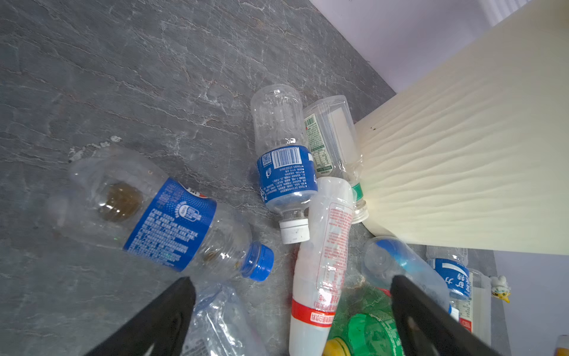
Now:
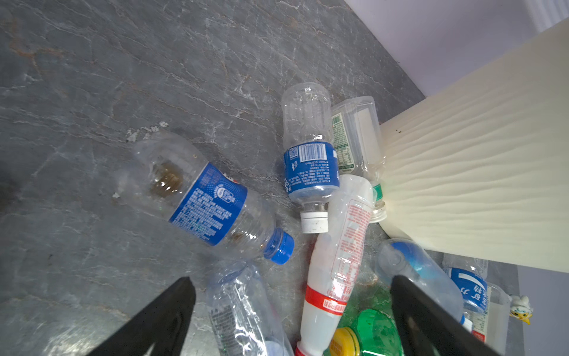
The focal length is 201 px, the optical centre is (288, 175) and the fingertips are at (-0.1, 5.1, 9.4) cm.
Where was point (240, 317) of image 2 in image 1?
[216, 350]
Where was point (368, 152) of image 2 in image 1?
[344, 151]
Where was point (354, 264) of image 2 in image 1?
[340, 270]
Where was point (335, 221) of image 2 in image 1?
[317, 228]
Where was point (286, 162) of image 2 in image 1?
[260, 170]
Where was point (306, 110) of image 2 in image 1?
[276, 113]
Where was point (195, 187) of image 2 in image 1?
[151, 207]
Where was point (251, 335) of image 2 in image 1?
out of view
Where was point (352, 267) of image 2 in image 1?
[338, 274]
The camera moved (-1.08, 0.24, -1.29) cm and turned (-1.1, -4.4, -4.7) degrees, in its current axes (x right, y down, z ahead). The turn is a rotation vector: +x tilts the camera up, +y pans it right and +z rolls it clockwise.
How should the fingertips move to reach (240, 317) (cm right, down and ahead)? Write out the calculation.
In image 1: (216, 350)
Lens distortion: small
With the camera's turn undone = (216, 350) rotated by (1.1, 4.4, 4.7) degrees = (221, 333)
Parallax in x = 221 - 240 = -19 px
Pixels from centre = 221 - 288 = -67 px
Depth = (focal length * move right - pixels from centre * move ahead) / parallax = (201 * (-1.08) - (-67) * (-1.29)) / (-19) = (-217.08 - 86.43) / (-19) = -303.51 / (-19) = 16.0 cm
Right of the camera ≈ -3.8 cm
Down from the camera ≈ 10.7 cm
Offset = (right, down, depth) - fingertips = (-3.8, 10.7, 16.0) - (-0.1, 5.1, 9.4) = (-3.7, 5.6, 6.6) cm
If I closed now, would that point be between the fingertips? no
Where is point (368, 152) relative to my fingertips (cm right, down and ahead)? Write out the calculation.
In image 1: (344, 151)
Lens distortion: small
With the camera's turn undone = (344, 151) rotated by (1.1, 4.4, 4.7) degrees = (363, 152)
Parallax in x = 363 - 368 = -5 px, too small to triangulate
Depth ≈ 26.4 cm
Right of the camera ≈ 10.5 cm
Down from the camera ≈ -2.8 cm
Offset = (right, down, depth) - fingertips = (10.5, -2.8, 26.4) - (-0.1, 5.1, 9.4) = (10.6, -7.9, 17.0) cm
If I closed now, would that point be between the fingertips? no
